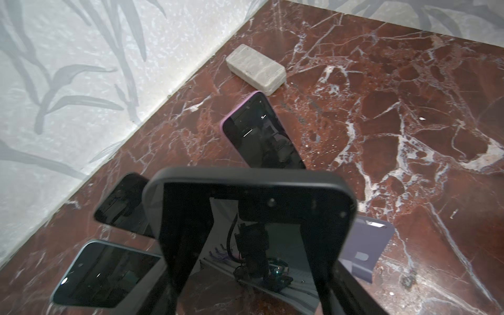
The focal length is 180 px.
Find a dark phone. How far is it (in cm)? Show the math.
Location: (119, 212)
Edges: (123, 229), (139, 174)
Apparent span = sqrt((139 - 123)^2 + (229 - 174)^2) = 57 px
Actual span ≈ 7.5 cm
Depth = focal length * actual span / apparent span = 180 * 7.5 / 57 = 23.7 cm
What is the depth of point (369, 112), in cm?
33.9
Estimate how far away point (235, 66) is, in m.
0.443
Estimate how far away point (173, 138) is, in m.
0.446
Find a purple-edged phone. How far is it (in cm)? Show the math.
Location: (251, 126)
Edges: (239, 153), (283, 128)
Apparent span = sqrt((283 - 239)^2 + (153 - 128)^2) = 51 px
Actual span ≈ 6.9 cm
Depth = focal length * actual span / apparent span = 180 * 6.9 / 51 = 24.4 cm
